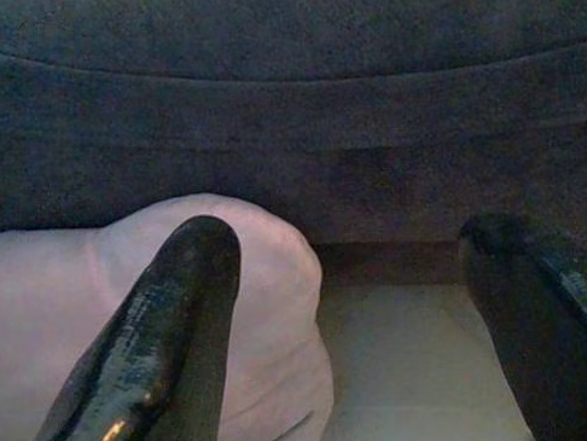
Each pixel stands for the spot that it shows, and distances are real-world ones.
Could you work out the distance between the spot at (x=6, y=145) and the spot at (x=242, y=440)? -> Just about 0.236m.
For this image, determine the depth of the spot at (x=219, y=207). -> It's roughly 0.267m from the lens.
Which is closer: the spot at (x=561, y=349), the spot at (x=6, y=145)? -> Going with the spot at (x=561, y=349).
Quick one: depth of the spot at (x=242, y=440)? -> It's 0.330m away.
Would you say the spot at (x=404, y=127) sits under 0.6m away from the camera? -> Yes
